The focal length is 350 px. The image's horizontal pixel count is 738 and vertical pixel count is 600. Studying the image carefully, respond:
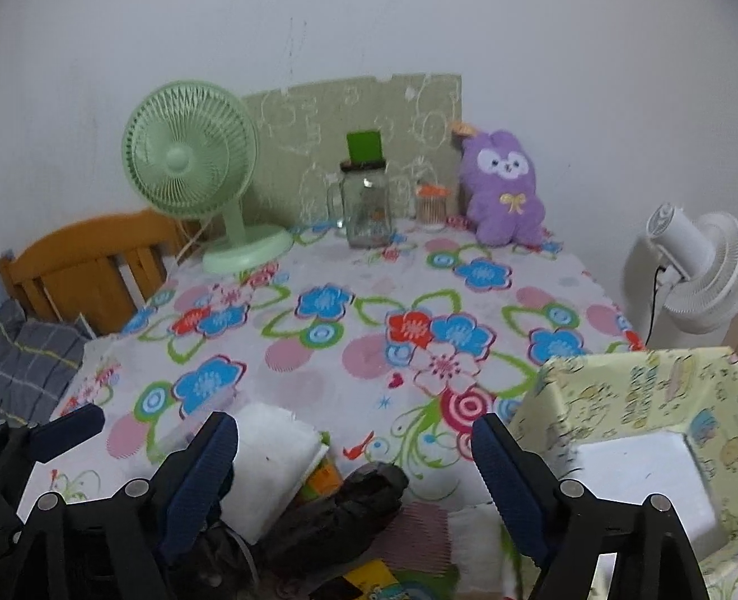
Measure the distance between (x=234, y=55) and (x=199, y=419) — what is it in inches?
24.92

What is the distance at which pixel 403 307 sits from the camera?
41.6cm

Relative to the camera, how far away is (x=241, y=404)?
293 millimetres

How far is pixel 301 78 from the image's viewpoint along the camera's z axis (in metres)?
0.536

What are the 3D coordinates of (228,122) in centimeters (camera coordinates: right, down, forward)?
(-18.4, -24.1, 39.3)

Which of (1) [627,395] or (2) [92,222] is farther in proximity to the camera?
(2) [92,222]

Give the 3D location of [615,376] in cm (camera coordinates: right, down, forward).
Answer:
(16.0, 4.5, 17.7)

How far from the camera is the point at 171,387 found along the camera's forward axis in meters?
0.328

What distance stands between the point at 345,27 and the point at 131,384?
25.89 inches

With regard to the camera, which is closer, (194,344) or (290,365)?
(290,365)

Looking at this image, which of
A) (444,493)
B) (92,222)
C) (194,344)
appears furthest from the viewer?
(92,222)

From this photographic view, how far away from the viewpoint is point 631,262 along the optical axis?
26.85 inches

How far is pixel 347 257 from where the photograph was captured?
544 millimetres

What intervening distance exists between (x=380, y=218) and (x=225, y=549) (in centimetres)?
48.4

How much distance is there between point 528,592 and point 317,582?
133 mm

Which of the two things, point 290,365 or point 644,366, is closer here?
point 644,366

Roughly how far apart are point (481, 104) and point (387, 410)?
1.851 feet

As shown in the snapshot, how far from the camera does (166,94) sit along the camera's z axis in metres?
0.355

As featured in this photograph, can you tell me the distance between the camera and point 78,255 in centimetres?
69.6

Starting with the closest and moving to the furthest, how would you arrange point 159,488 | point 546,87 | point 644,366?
point 159,488
point 644,366
point 546,87

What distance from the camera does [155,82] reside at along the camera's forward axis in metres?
0.514

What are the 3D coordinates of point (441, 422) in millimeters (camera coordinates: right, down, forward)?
(61, 101, 271)

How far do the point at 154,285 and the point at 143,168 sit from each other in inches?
16.95
